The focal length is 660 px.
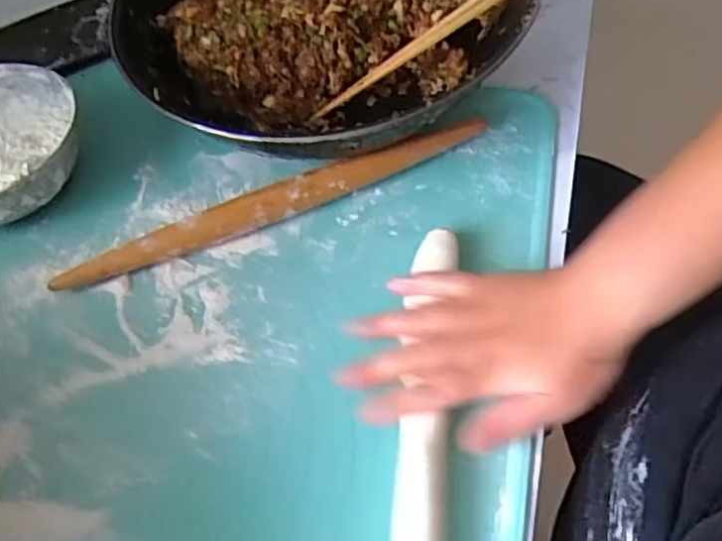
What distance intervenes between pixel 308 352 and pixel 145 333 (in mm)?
108

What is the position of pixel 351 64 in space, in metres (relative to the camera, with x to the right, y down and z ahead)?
(-0.008, -0.164, 0.523)

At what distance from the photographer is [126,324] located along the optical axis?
16.92 inches

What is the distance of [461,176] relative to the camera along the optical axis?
19.46 inches

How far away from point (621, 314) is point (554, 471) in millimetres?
160

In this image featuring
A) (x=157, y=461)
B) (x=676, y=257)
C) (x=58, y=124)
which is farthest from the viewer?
(x=58, y=124)

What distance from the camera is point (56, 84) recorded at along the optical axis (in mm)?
496

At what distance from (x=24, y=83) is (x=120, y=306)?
216mm

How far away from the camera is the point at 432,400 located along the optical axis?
36.8 centimetres

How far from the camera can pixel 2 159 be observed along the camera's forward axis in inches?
17.91

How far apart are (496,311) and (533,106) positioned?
224 millimetres

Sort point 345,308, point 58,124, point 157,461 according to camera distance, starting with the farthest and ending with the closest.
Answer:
point 58,124 → point 345,308 → point 157,461

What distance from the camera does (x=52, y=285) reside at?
0.433 metres

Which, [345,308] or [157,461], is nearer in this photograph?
[157,461]

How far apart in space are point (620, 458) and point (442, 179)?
0.227 m

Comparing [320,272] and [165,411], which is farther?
[320,272]

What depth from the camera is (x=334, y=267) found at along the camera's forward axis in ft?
1.477

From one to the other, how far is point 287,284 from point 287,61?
0.188 metres

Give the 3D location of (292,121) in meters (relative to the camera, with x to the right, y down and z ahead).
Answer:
(-0.056, -0.120, 0.527)

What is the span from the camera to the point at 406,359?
1.257 ft

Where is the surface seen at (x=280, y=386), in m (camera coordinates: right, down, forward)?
(-0.049, 0.071, 0.403)

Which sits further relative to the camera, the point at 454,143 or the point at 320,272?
the point at 454,143

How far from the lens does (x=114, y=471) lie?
1.234ft
